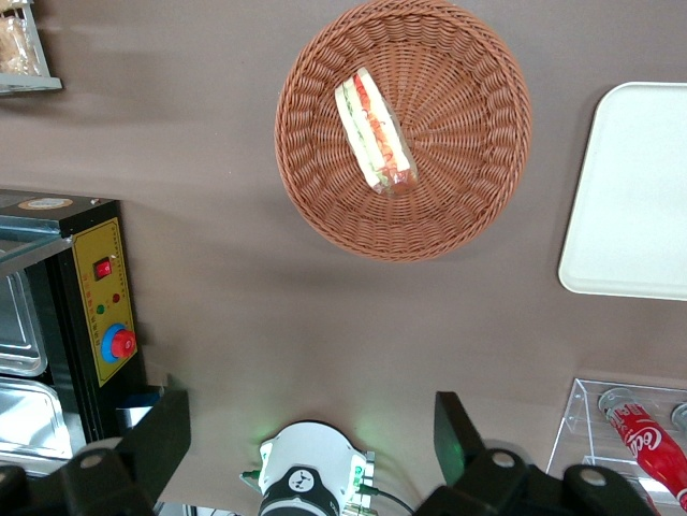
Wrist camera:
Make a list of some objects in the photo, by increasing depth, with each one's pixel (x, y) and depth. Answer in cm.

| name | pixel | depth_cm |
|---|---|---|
| wrapped sandwich | [374, 133] | 43.9 |
| brown wicker basket | [457, 92] | 49.0 |
| red soda bottle | [654, 449] | 51.5 |
| white tray | [627, 234] | 54.0 |
| black and yellow oven | [70, 356] | 55.1 |
| metal baking tray | [22, 344] | 57.2 |
| metal baking tray | [31, 419] | 61.8 |
| clear plastic bin | [585, 436] | 66.2 |

